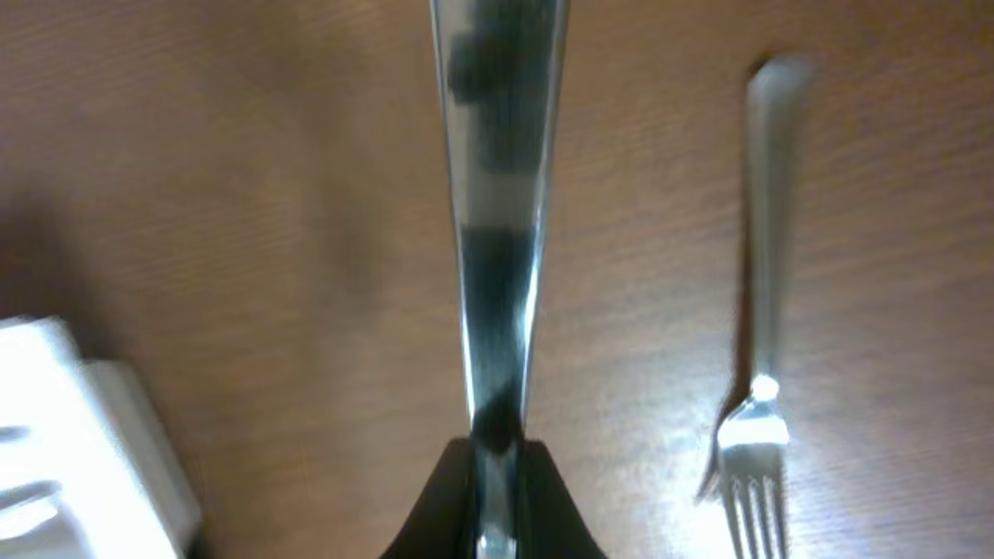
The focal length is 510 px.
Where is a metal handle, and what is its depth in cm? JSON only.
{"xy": [781, 79], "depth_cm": 17.3}
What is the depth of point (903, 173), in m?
0.179
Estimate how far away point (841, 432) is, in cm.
20.4
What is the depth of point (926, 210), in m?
0.182
